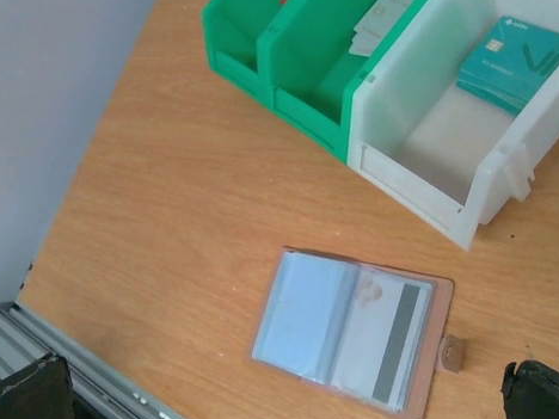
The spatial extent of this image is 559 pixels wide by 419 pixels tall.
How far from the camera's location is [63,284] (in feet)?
1.969

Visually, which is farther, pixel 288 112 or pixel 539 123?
pixel 288 112

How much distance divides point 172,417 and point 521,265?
1.073 ft

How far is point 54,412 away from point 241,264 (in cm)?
36.0

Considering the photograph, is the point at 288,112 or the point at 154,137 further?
the point at 154,137

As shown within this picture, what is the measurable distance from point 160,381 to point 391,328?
0.242 meters

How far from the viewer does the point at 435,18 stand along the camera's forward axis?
0.327 m

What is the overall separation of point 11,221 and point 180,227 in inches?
13.59

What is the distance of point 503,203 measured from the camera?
32.2 centimetres

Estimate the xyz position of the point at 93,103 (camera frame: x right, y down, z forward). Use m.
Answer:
(-0.297, -0.170, 0.755)

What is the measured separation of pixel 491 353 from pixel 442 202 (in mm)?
104

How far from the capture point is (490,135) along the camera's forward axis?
1.158ft

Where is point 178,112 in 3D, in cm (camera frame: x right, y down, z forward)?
(-12.6, -12.1, 59.0)

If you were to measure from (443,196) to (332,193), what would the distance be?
0.406ft

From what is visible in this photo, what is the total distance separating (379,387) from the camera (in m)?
0.329

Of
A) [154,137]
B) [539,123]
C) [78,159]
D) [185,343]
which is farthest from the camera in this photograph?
[78,159]

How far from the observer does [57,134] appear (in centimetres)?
72.2

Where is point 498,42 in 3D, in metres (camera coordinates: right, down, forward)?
(0.166, -0.126, 0.354)

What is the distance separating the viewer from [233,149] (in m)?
0.510

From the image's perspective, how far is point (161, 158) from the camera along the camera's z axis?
57.7cm

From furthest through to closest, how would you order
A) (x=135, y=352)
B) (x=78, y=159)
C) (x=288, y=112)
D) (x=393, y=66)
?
(x=78, y=159) → (x=135, y=352) → (x=288, y=112) → (x=393, y=66)

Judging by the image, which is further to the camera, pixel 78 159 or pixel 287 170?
pixel 78 159

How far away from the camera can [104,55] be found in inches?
29.64
